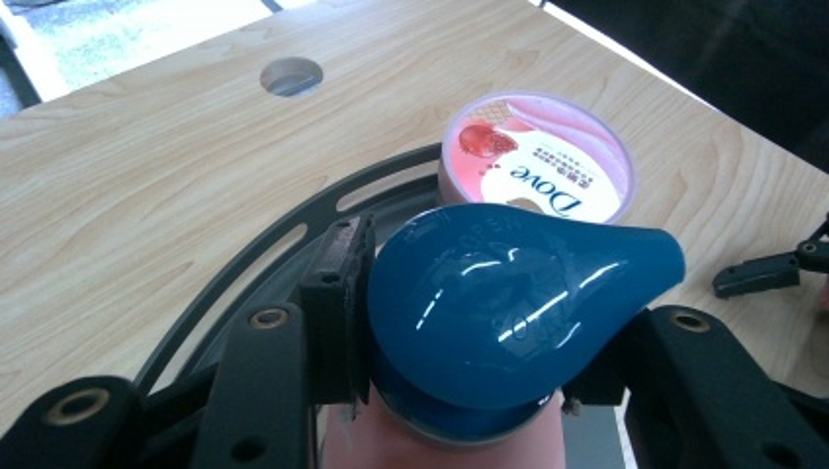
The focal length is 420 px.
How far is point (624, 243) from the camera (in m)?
0.078
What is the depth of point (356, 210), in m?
0.264
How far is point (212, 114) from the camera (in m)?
0.312
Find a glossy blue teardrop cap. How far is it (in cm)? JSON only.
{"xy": [507, 288], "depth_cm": 7.4}
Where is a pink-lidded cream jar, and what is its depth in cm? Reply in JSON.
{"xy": [536, 157], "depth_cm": 20.9}
